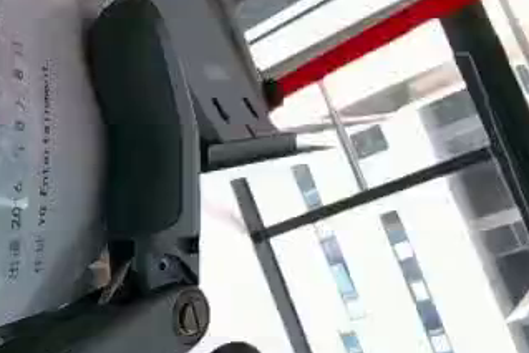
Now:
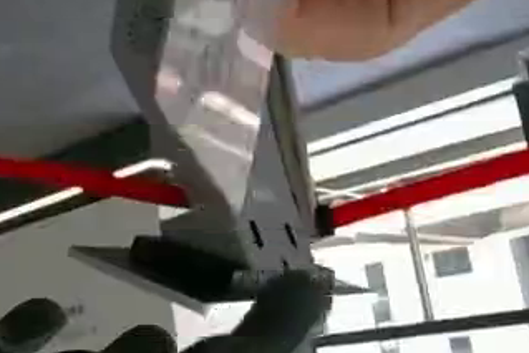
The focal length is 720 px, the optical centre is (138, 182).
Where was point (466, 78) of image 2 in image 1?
out of view
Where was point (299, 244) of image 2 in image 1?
[259, 114]
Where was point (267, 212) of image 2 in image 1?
[225, 89]
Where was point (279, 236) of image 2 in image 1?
[240, 108]
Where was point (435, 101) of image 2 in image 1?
out of view
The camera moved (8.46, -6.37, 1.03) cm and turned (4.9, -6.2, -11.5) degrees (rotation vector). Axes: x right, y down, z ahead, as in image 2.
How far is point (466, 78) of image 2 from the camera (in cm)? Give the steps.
Same point in image 1: out of view, so can't triangulate
Depth ≈ 330.0 cm
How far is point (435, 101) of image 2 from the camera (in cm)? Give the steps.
Same point in image 1: out of view, so can't triangulate
Depth ≈ 337.5 cm
